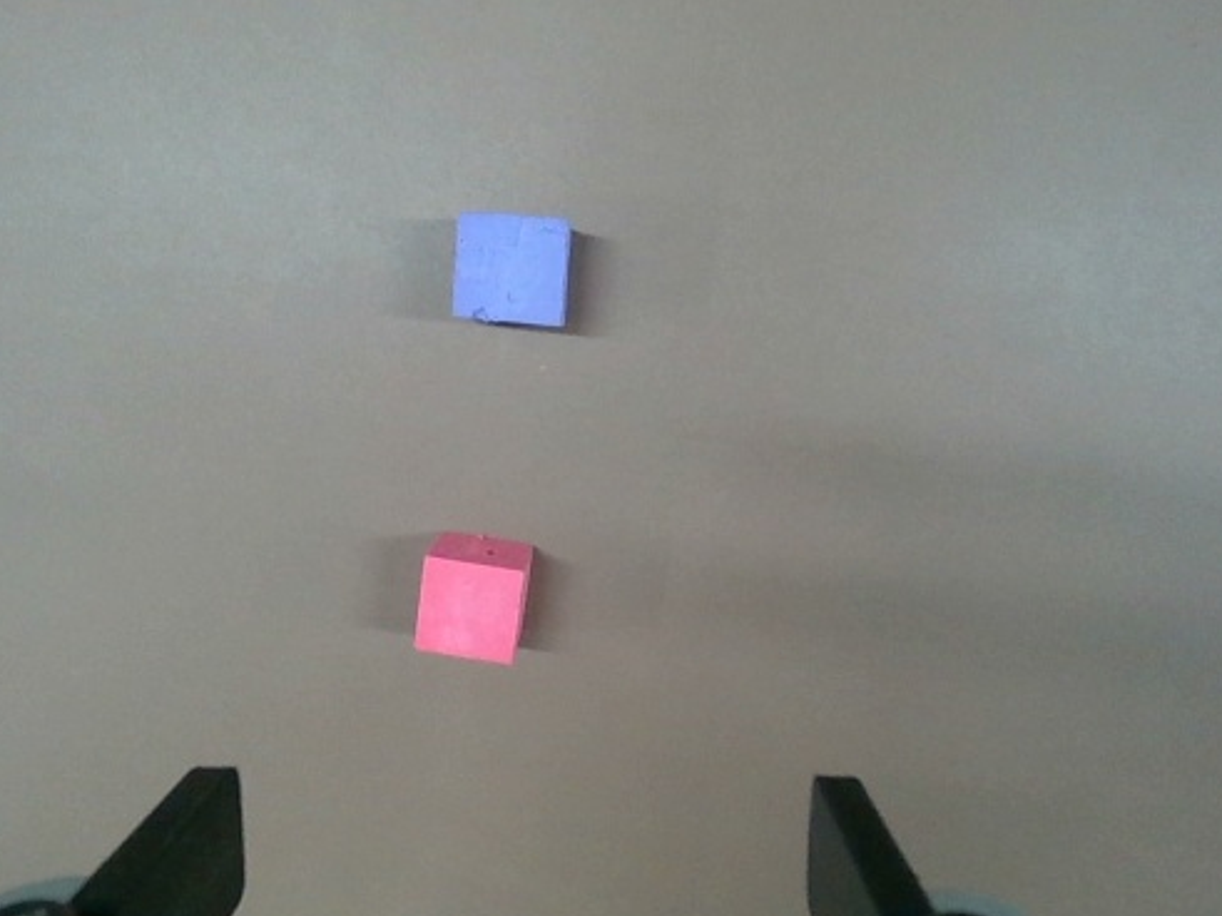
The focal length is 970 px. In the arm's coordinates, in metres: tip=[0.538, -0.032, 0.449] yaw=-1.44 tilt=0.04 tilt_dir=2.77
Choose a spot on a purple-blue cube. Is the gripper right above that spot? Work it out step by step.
Purple-blue cube: at (511, 275)
Going straight down, the gripper lands at: (587, 474)
Offset right in the picture ≈ -0.039 m
Offset up in the picture ≈ 0.120 m
Picture right, in the arm's axes = (cos(yaw), sin(yaw)) = (cos(-1.44), sin(-1.44)) = (0.130, -0.991)
Picture up, in the arm's axes = (-sin(yaw), cos(yaw)) = (0.991, 0.130)
Move = offset right * picture right + offset up * picture up = -0.039 * (0.130, -0.991) + 0.120 * (0.991, 0.130) = (0.114, 0.054) m
New position = tip + move = (0.538, -0.032) + (0.114, 0.054) = (0.652, 0.022) m
Length of the move = sqrt(0.114^2 + 0.054^2) = 0.126 m
Lined up (within 0.02 m)? 0.126 >= 0.02, so no
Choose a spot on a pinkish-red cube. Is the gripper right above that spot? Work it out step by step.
Pinkish-red cube: at (476, 578)
Going straight down, the gripper lands at: (587, 474)
Offset right in the picture ≈ -0.064 m
Offset up in the picture ≈ -0.054 m
Picture right, in the arm's axes = (cos(yaw), sin(yaw)) = (cos(-1.44), sin(-1.44)) = (0.130, -0.991)
Picture up, in the arm's axes = (-sin(yaw), cos(yaw)) = (0.991, 0.130)
Move = offset right * picture right + offset up * picture up = -0.064 * (0.130, -0.991) + (-0.054) * (0.991, 0.130) = (-0.062, 0.056) m
New position = tip + move = (0.538, -0.032) + (-0.062, 0.056) = (0.476, 0.024) m
Length of the move = sqrt((-0.062)^2 + 0.056^2) = 0.084 m
Lined up (within 0.02 m)? 0.084 >= 0.02, so no
